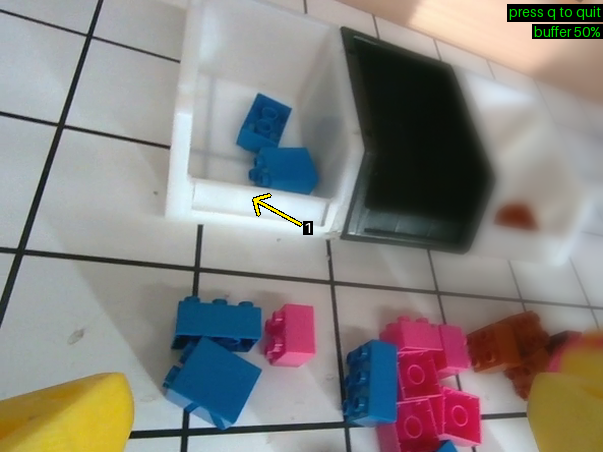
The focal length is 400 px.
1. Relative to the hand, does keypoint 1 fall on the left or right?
left
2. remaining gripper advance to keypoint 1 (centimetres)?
18.1
